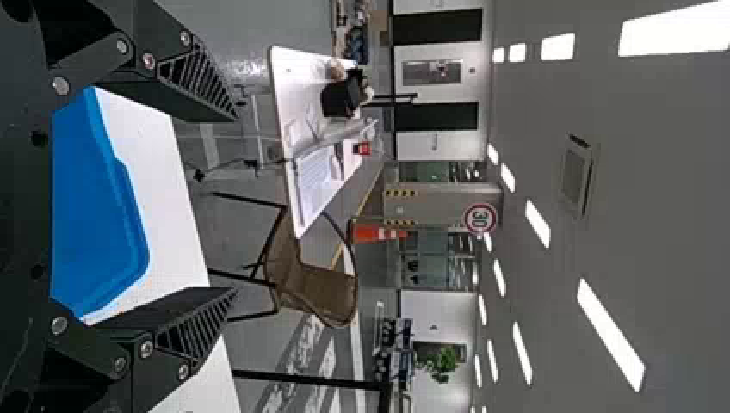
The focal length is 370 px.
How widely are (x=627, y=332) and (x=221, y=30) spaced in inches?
149.08

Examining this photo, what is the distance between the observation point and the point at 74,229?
0.375 m

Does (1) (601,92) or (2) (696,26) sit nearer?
(2) (696,26)

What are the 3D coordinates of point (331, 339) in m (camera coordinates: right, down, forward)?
(-0.403, 1.598, 4.402)

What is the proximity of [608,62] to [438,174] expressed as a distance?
673.5 cm

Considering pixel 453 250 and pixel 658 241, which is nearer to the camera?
pixel 658 241

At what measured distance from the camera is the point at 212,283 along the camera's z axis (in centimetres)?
202.3

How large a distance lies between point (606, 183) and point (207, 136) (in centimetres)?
356.0

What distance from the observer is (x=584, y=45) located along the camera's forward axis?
13.122 ft

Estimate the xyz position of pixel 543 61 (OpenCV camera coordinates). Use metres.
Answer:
(2.604, -2.117, 5.423)

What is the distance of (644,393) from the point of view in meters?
2.831

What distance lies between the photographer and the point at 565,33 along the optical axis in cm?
457.7

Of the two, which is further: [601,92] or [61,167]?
[601,92]

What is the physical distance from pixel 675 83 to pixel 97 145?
3325 mm

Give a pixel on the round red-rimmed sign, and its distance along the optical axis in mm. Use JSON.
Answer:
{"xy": [481, 217], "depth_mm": 5061}

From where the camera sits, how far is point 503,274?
25.690 ft

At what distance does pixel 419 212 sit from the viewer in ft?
28.428

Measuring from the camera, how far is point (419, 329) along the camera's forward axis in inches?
379.25
